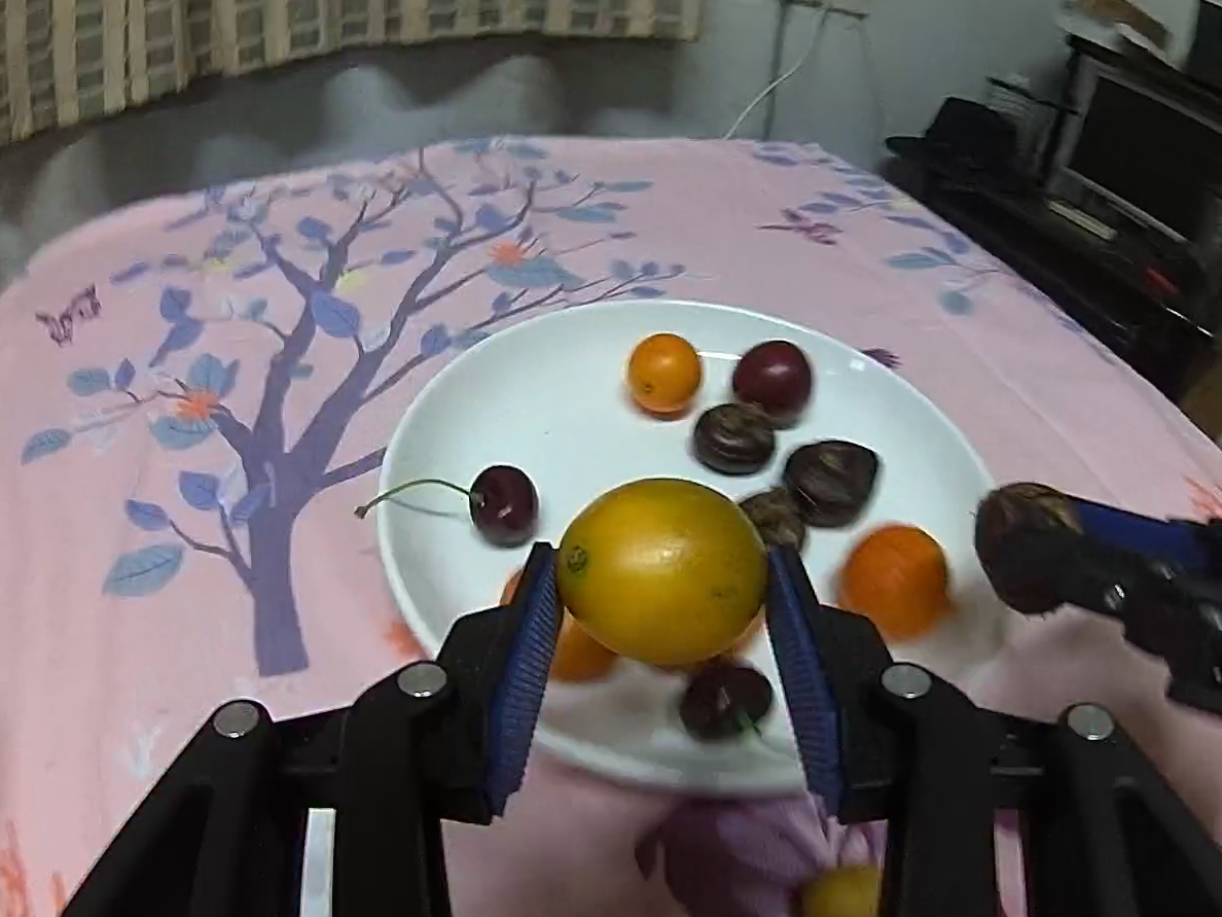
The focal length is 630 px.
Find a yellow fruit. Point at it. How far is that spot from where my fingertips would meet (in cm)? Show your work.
Where the fingertips would meet: at (661, 571), depth ≈ 13.1 cm
Yellow fruit: at (659, 569), depth ≈ 11.5 cm
Forward = object depth − fingertip depth = 11.5 − 13.1 = -1.6 cm
Right of the fingertips ≈ 0.0 cm
Down from the fingertips ≈ -0.4 cm
Total distance = √(forward² + right² + down²) = √((-1.6)² + 0.0² + (-0.4)²) = 1.6 cm
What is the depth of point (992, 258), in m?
0.50
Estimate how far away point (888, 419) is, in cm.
30.7
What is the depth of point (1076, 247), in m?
0.88
